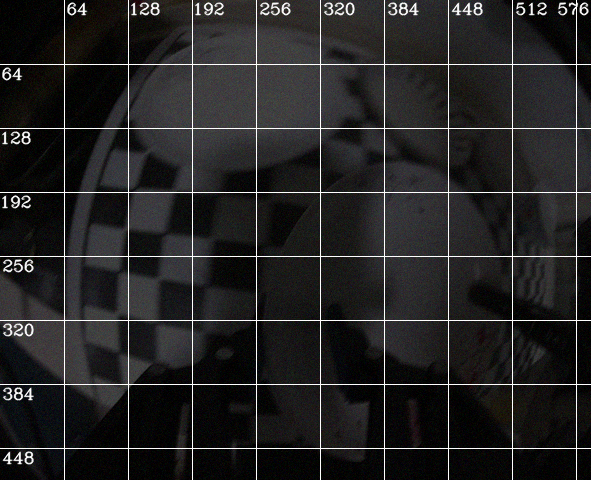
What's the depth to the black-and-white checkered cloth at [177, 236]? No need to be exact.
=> 16 centimeters
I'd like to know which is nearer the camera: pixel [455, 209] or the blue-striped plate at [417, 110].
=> pixel [455, 209]
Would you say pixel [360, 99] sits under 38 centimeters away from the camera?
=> yes
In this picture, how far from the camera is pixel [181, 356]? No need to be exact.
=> 15 centimeters
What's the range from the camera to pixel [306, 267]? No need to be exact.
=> 11 centimeters
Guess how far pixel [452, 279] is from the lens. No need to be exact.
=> 14 centimeters
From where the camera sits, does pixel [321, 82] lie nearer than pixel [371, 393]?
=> no
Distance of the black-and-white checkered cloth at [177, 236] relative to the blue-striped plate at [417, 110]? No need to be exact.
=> 31 centimeters
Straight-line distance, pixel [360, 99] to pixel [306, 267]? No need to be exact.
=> 21 centimeters
